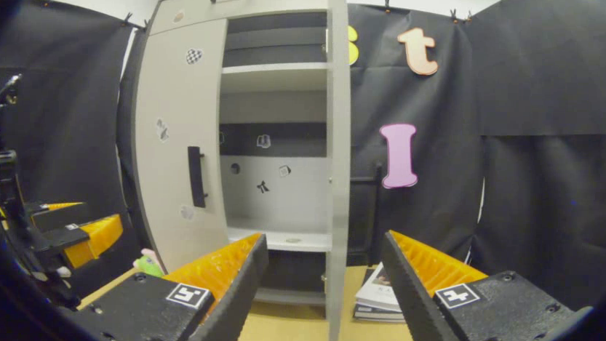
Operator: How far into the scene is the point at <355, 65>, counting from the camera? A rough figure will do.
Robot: 0.93 meters.
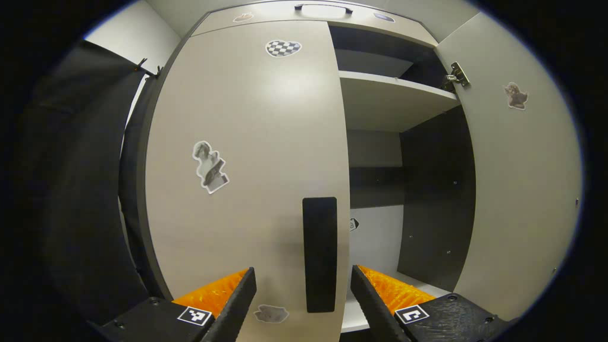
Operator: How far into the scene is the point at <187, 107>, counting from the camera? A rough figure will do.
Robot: 0.18 meters.
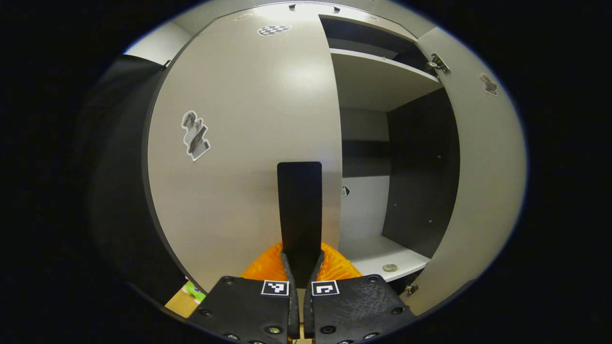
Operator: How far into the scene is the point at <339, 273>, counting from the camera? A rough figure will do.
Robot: 0.08 meters.
